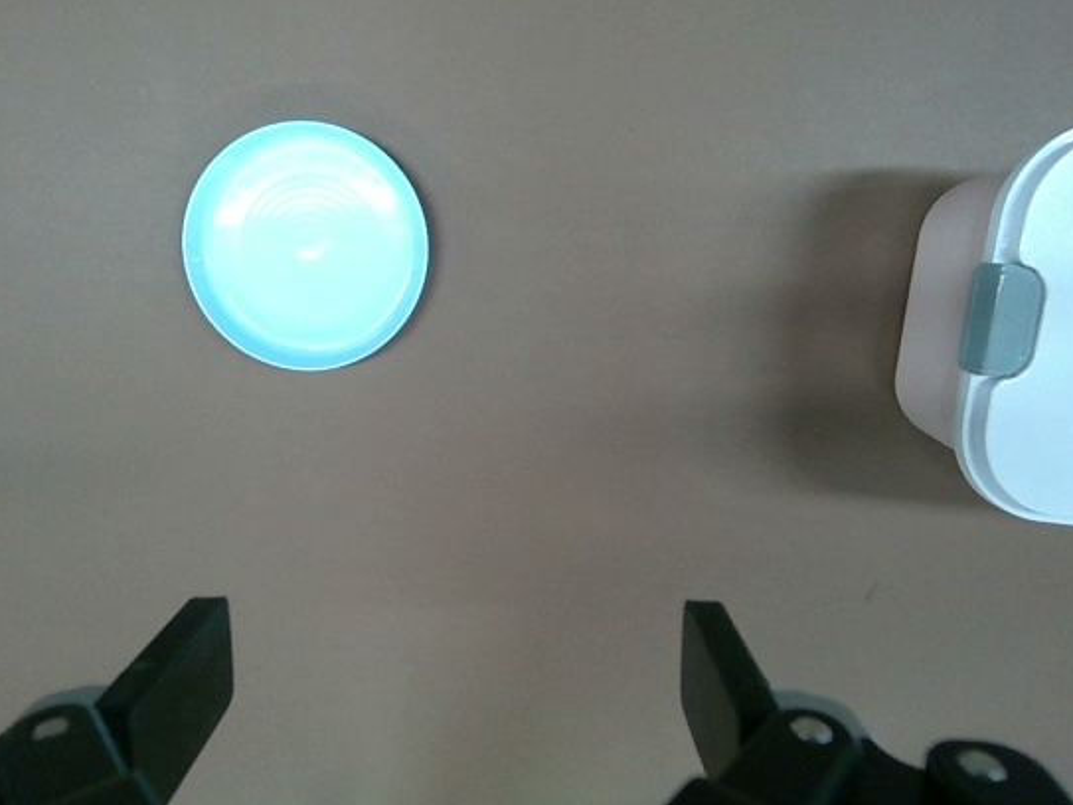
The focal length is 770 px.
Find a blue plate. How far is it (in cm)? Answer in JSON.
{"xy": [303, 228], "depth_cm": 58.4}
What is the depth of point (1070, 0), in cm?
55.4
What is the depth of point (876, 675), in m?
0.64
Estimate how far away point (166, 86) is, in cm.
57.5
